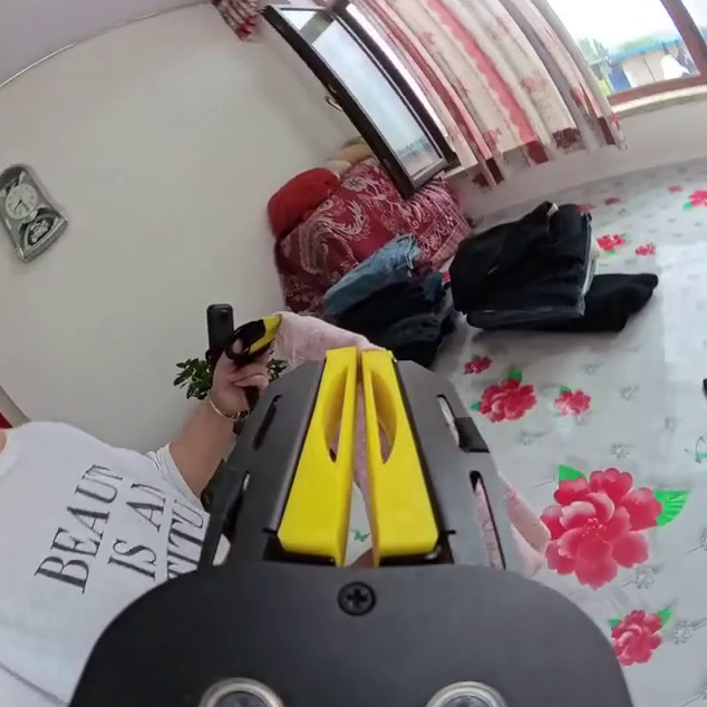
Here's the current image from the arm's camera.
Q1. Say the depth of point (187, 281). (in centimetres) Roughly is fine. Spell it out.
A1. One hundred forty-one centimetres.

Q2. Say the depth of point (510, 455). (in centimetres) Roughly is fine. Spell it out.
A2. Sixty-four centimetres.

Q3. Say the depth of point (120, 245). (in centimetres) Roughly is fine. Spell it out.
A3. One hundred nineteen centimetres.

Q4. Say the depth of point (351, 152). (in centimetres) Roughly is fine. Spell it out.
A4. One hundred sixty-nine centimetres.

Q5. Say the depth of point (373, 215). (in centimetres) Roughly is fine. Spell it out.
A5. One hundred fifty-one centimetres.

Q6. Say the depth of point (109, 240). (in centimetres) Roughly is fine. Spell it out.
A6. One hundred fifteen centimetres.

